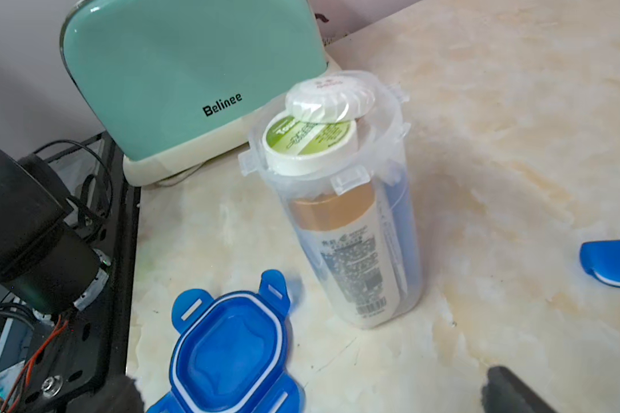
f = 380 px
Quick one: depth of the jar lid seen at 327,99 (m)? about 0.183 m
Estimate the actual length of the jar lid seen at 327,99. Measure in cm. about 4.4 cm
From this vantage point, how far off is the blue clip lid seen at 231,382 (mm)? about 260 mm
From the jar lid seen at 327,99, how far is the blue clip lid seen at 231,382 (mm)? about 192 mm
